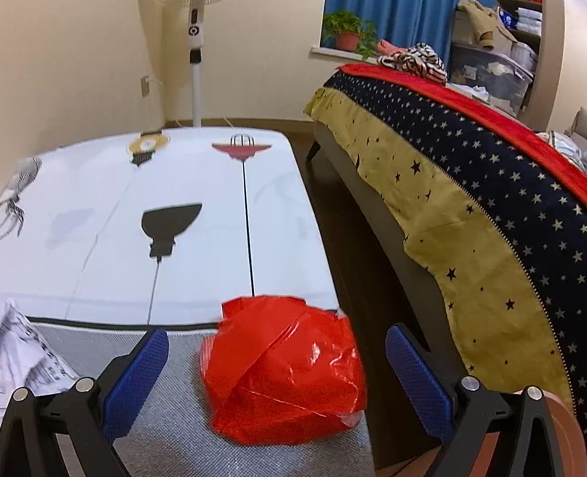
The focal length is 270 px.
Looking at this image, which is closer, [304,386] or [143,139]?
[304,386]

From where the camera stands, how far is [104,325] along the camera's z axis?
0.13m

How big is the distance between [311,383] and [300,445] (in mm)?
36

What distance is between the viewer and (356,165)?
614mm

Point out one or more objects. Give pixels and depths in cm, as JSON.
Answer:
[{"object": "crumpled red plastic bag", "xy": [283, 369], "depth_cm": 10.0}, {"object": "bed", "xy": [493, 195], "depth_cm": 25.0}]

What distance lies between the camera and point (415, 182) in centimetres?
40.8

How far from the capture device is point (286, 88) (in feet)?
4.03

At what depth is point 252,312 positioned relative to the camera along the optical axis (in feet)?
0.40

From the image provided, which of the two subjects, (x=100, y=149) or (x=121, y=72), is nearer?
(x=100, y=149)

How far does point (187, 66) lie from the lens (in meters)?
1.03

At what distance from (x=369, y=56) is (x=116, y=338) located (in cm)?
155.2

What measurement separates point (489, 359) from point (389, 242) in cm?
29.4

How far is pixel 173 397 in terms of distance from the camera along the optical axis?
107 millimetres

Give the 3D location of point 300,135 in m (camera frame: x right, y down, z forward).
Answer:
(0.040, -0.550, 1.356)

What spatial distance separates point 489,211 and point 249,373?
12.26 inches

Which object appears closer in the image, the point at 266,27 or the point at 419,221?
the point at 419,221

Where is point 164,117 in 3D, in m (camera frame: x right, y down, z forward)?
(-0.649, -0.636, 1.164)

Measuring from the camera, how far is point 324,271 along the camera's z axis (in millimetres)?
181
